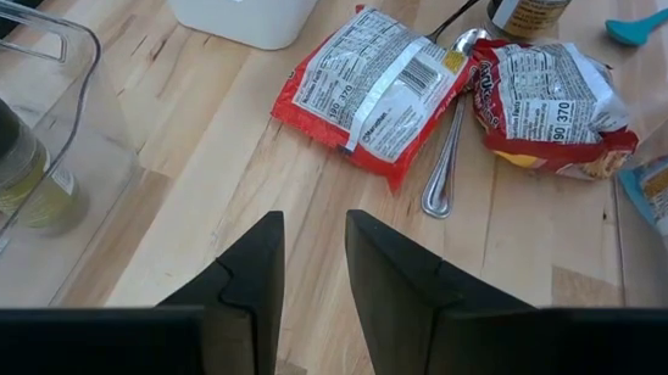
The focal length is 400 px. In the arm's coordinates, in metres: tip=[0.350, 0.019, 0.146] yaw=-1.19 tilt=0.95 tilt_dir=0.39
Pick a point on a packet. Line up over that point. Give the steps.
Packet: at (372, 88)
Spot straight below the gripper: (305, 337)
Gap right in the picture ≈ 0.051 m
Gap up in the picture ≈ 0.153 m
Picture right, in the arm's axes = (cos(yaw), sin(yaw)) = (cos(-1.19), sin(-1.19)) = (0.372, -0.928)
Picture up, in the arm's axes = (-sin(yaw), cos(yaw)) = (0.928, 0.372)
Move = gap right × picture right + gap up × picture up = 0.051 × (0.372, -0.928) + 0.153 × (0.928, 0.372) = (0.161, 0.010) m
New position = tip + move = (0.350, 0.019) + (0.161, 0.010) = (0.511, 0.029) m
Length of the move = √(0.161² + 0.010²) = 0.161 m
Lined up before the move (within 0.02 m)? 0.161 ≥ 0.02, so no
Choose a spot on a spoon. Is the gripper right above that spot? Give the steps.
Spoon: at (629, 33)
Spot straight below the gripper: (305, 337)
Gap right in the picture ≈ 0.299 m
Gap up in the picture ≈ 0.247 m
Picture right, in the arm's axes = (cos(yaw), sin(yaw)) = (cos(-1.19), sin(-1.19)) = (0.372, -0.928)
Picture up, in the arm's axes = (-sin(yaw), cos(yaw)) = (0.928, 0.372)
Move = gap right × picture right + gap up × picture up = 0.299 × (0.372, -0.928) + 0.247 × (0.928, 0.372) = (0.340, -0.186) m
New position = tip + move = (0.350, 0.019) + (0.340, -0.186) = (0.690, -0.167) m
Length of the move = √(0.340² + (-0.186)²) = 0.388 m
Lined up (within 0.02 m)? 0.388 ≥ 0.02, so no
